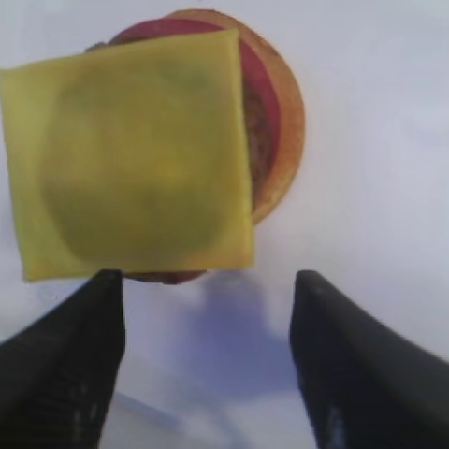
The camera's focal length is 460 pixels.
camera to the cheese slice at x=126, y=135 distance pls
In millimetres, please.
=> around 164 mm
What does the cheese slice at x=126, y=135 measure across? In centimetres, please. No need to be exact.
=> around 9 cm
